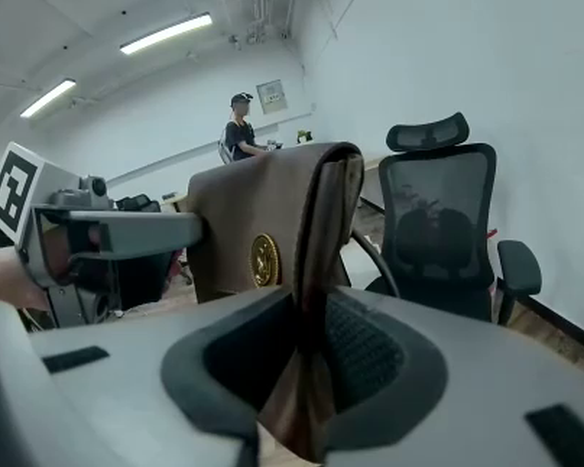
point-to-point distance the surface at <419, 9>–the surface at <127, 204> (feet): 11.0
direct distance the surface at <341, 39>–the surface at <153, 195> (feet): 12.6
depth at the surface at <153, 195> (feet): 11.9
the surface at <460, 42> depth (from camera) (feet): 1.9
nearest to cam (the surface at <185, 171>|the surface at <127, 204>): surface at <127, 204>
